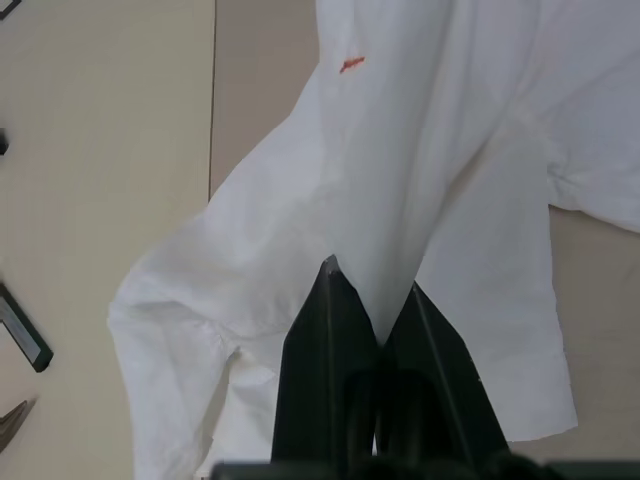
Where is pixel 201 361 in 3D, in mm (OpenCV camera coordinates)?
(-56, 58, 191)

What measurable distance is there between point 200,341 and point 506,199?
5.90 inches

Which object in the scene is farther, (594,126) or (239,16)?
(239,16)

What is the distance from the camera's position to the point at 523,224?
0.501 ft

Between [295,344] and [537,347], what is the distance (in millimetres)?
128

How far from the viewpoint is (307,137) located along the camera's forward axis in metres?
0.189

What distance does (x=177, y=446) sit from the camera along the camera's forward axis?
19.3 cm

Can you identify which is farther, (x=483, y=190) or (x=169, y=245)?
(x=169, y=245)

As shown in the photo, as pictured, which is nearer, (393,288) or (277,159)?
(393,288)

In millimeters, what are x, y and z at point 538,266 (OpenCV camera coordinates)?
(86, 10, 154)

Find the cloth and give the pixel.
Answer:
[401, 150]

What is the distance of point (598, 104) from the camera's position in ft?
0.526

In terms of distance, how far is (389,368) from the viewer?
6.3 cm

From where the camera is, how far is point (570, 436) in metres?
0.145

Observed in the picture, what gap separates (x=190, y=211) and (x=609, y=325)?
8.60 inches

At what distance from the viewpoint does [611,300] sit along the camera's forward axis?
0.488 ft

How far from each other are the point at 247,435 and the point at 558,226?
163 millimetres

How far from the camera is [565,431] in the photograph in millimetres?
146
